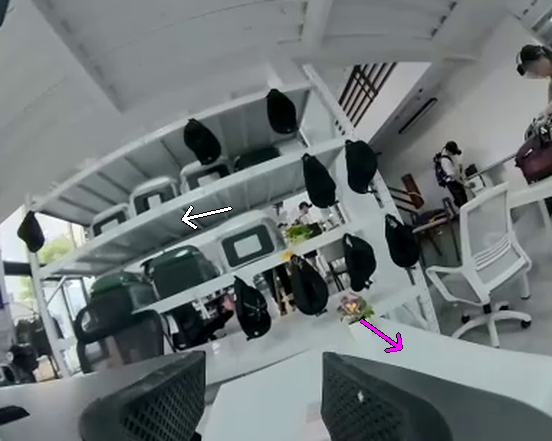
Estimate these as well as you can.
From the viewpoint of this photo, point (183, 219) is 119 cm away.
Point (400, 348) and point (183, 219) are 118 cm apart.
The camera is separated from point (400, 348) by 48 cm.
